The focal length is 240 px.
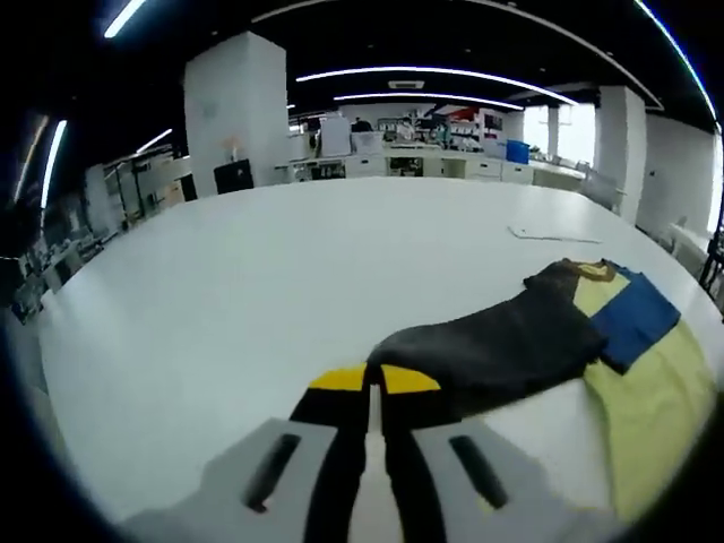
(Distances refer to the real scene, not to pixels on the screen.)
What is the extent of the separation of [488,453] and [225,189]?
2.72m

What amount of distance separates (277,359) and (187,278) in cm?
31.5

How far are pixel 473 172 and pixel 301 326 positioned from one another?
2333 mm

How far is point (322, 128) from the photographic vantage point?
2000 millimetres

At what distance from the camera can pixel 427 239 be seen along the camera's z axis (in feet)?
1.39

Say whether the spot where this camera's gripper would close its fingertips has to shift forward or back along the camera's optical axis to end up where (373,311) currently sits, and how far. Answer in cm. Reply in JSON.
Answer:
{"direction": "forward", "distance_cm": 14.8}

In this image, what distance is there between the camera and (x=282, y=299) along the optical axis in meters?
0.30

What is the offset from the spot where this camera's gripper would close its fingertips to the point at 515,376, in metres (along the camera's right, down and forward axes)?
(0.128, 0.044, 0.040)

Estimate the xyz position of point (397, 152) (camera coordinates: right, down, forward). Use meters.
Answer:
(0.283, -1.235, 2.344)

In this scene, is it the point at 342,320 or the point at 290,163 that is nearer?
the point at 342,320

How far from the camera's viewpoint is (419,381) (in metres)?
0.10

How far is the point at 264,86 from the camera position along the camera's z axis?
208.7 centimetres

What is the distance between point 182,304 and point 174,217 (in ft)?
2.98

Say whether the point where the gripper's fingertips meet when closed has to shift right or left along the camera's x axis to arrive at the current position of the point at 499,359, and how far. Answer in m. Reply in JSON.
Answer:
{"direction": "right", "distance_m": 0.116}

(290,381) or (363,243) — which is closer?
(290,381)

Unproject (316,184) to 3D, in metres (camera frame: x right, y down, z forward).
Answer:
(-0.229, -0.342, 0.933)

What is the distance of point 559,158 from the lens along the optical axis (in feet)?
10.78

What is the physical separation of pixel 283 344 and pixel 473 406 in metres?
0.20

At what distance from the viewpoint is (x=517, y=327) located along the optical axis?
0.20 metres

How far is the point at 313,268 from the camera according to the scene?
0.36m

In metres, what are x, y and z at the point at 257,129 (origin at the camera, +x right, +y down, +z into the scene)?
(-1.308, -1.579, 2.178)

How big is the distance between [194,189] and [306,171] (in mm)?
1663

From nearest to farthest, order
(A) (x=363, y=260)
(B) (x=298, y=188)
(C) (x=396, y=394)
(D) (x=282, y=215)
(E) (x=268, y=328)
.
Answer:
(C) (x=396, y=394)
(E) (x=268, y=328)
(A) (x=363, y=260)
(D) (x=282, y=215)
(B) (x=298, y=188)

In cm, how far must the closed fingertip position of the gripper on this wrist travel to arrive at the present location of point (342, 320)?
14.4

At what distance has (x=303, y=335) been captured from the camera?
0.25 m

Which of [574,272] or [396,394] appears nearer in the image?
[396,394]

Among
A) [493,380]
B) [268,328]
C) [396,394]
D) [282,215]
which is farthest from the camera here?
[282,215]
